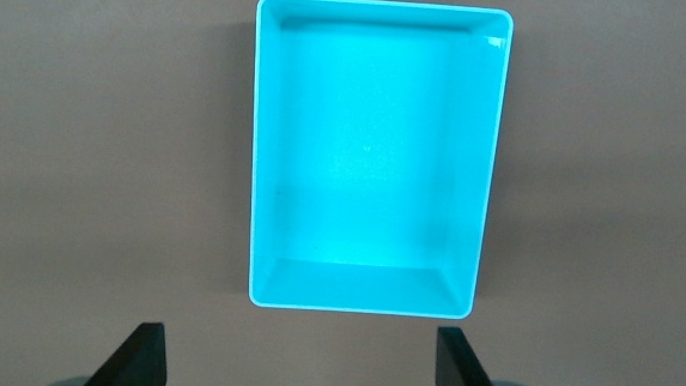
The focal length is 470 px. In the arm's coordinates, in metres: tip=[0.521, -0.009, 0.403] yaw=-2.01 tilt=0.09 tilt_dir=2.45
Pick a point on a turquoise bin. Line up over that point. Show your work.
Turquoise bin: at (263, 152)
Going straight down, the gripper lands at: (330, 152)
Gap right in the image: about -0.068 m
Gap up in the image: about 0.010 m
Image right, in the arm's axes = (cos(yaw), sin(yaw)) = (cos(-2.01), sin(-2.01)) = (-0.425, -0.905)
Image up, in the arm's axes = (-sin(yaw), cos(yaw)) = (0.905, -0.425)
Move = gap right * image right + gap up * image up = -0.068 * (-0.425, -0.905) + 0.010 * (0.905, -0.425) = (0.038, 0.057) m
Goal = tip + move = (0.521, -0.009) + (0.038, 0.057) = (0.559, 0.048) m
Distance to move = sqrt(0.038^2 + 0.057^2) = 0.069 m
Lined up to begin with (within 0.02 m)? 0.069 >= 0.02, so no
